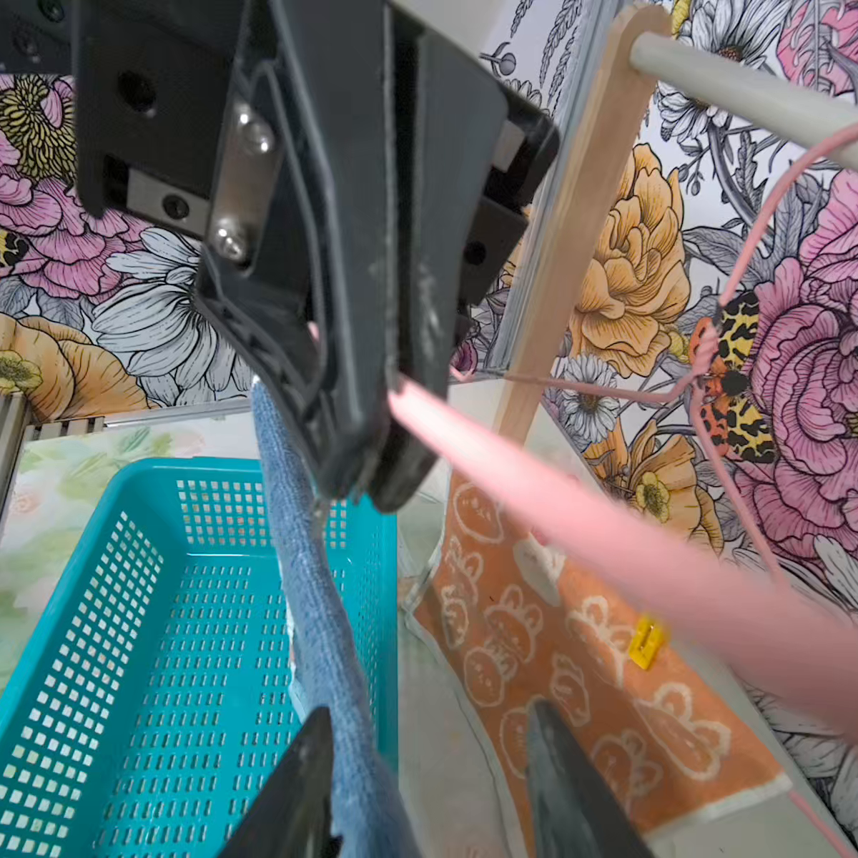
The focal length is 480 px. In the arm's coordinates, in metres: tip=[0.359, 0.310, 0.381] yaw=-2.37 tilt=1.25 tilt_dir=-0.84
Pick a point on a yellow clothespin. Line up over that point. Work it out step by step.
Yellow clothespin: at (645, 642)
Spot straight below the gripper: (434, 722)
Gap right in the picture ≈ 0.135 m
Gap up in the picture ≈ 0.085 m
Picture right, in the arm's axes = (cos(yaw), sin(yaw)) = (cos(-2.37), sin(-2.37)) = (-0.717, -0.697)
Picture up, in the arm's axes = (-sin(yaw), cos(yaw)) = (0.697, -0.717)
Move = gap right × picture right + gap up × picture up = 0.135 × (-0.717, -0.697) + 0.085 × (0.697, -0.717) = (-0.038, -0.155) m
New position = tip + move = (0.359, 0.310) + (-0.038, -0.155) = (0.321, 0.155) m
Length of the move = √((-0.038)² + (-0.155)²) = 0.160 m
Lined up before moving (within 0.02 m)? 0.160 ≥ 0.02, so no
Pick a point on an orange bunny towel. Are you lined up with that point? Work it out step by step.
Orange bunny towel: at (560, 646)
Spot straight below the gripper: (434, 722)
Gap right in the picture ≈ 0.123 m
Gap up in the picture ≈ 0.121 m
Picture right, in the arm's axes = (cos(yaw), sin(yaw)) = (cos(-2.37), sin(-2.37)) = (-0.717, -0.697)
Picture up, in the arm's axes = (-sin(yaw), cos(yaw)) = (0.697, -0.717)
Move = gap right × picture right + gap up × picture up = 0.123 × (-0.717, -0.697) + 0.121 × (0.697, -0.717) = (-0.004, -0.172) m
New position = tip + move = (0.359, 0.310) + (-0.004, -0.172) = (0.355, 0.138) m
Length of the move = √((-0.004)² + (-0.172)²) = 0.172 m
Lined up (within 0.02 m)? 0.172 ≥ 0.02, so no
